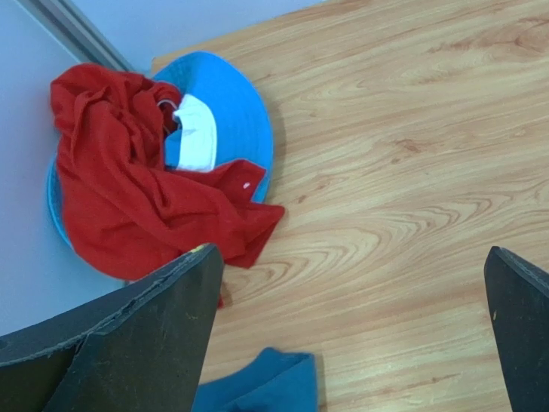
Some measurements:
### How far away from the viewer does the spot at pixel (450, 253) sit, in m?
It's about 0.392 metres away.

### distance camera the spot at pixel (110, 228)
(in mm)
It's 472 millimetres away.

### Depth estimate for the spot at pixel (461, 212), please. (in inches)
It's roughly 15.9 inches from the lens.

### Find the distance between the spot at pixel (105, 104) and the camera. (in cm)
49.7 centimetres from the camera.

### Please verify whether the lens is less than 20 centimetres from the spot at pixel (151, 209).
No.

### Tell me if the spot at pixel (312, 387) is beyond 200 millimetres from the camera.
Yes.

